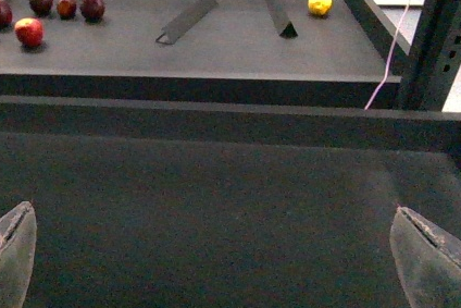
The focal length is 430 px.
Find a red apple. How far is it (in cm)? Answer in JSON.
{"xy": [28, 28], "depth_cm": 111.6}
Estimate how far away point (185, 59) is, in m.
1.07
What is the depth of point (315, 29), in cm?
120.8
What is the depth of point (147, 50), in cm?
112.1
